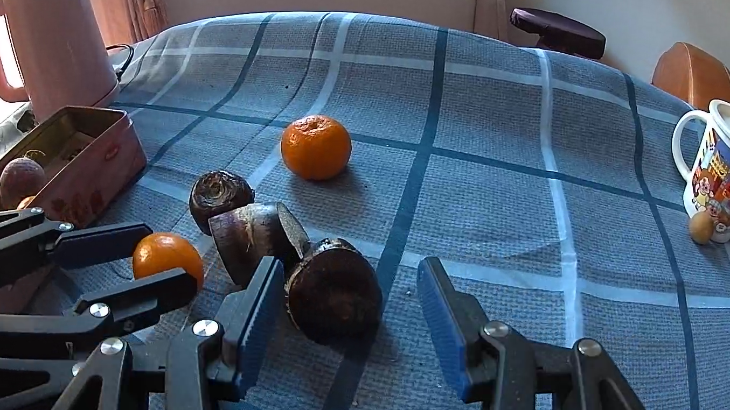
(1) Were this image turned on its side clockwise, would the dark brown fruit at (333,297) be shown above or below the stool at (567,35)?
Solution: above
(2) If this photo were printed as a transparency, would the stool at (567,35) appear on the left or right when viewed face-up?
Solution: right
(3) If the arm drove the camera straight at either of the dark brown fruit at (333,297) or the stool at (567,35) at the same speed, which would leave more time to stop before impact?
Solution: the stool
(4) Is the sign of range_to(the dark brown fruit at (333,297)) minus range_to(the stool at (567,35)) negative or positive?
Solution: negative
